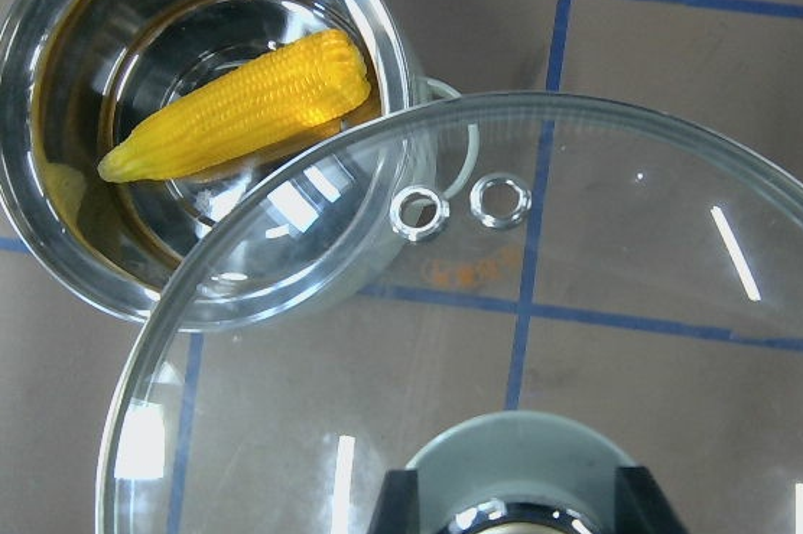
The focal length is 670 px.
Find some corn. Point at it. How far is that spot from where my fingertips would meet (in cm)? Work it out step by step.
Where the fingertips would meet: pixel (516, 504), depth ~ 16.0 cm
Corn: pixel (306, 84), depth ~ 40.6 cm
Forward = object depth - fingertip depth = 40.6 - 16.0 = 24.6 cm
Right of the fingertips ~ -11.0 cm
Down from the fingertips ~ -16.3 cm
Total distance = sqrt(forward**2 + right**2 + down**2) = sqrt(24.6**2 + (-11.0)**2 + (-16.3)**2) = 31.5 cm
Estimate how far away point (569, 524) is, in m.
0.132
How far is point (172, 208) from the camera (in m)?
0.459
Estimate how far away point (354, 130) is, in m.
0.213
